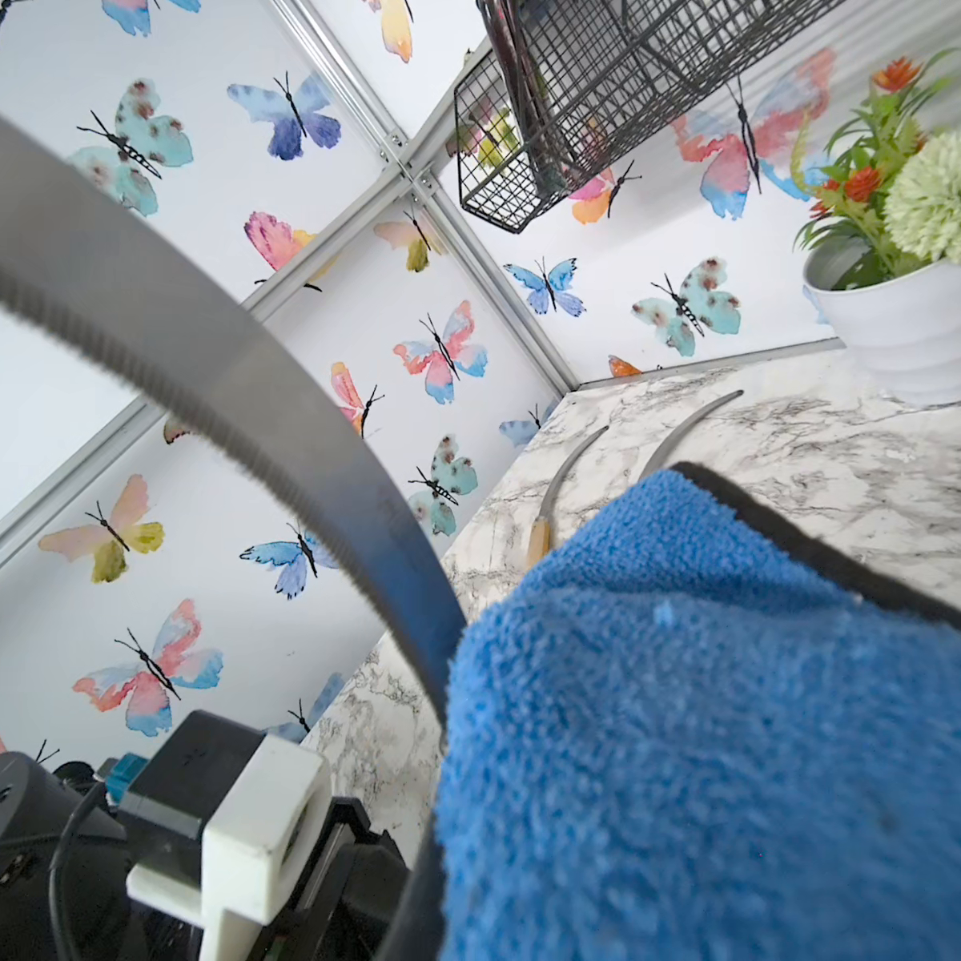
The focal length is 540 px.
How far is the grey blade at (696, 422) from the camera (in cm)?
55.4
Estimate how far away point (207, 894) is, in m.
0.131
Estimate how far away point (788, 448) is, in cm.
45.6
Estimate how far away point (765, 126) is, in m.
0.454
